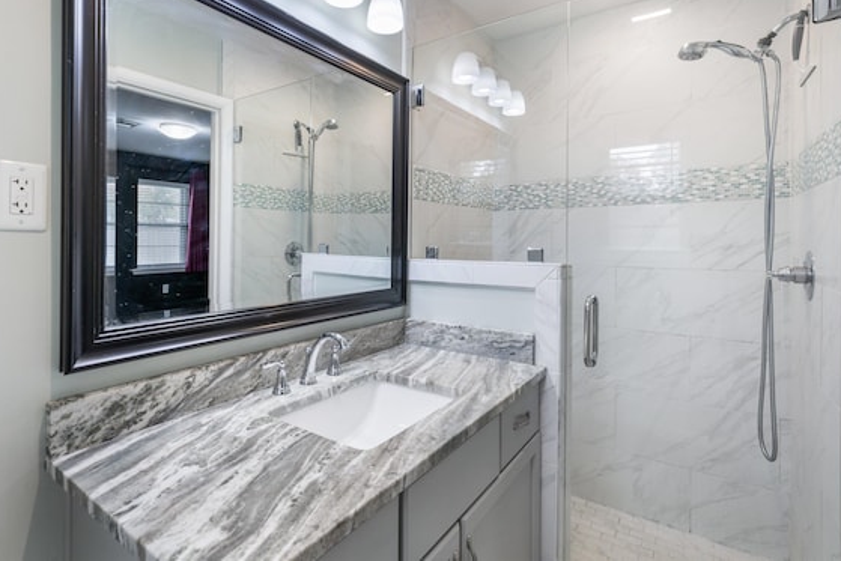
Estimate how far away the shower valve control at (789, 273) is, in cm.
144.3
